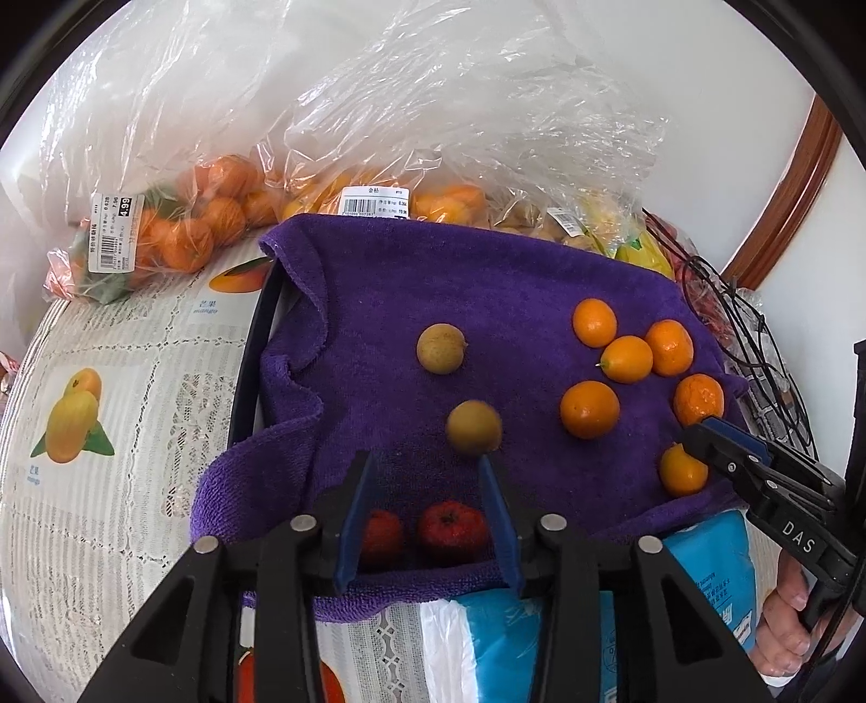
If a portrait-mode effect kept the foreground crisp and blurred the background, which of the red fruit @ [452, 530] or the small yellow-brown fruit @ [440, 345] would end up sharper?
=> the red fruit
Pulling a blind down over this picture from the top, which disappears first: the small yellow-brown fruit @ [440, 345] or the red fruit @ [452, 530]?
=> the small yellow-brown fruit
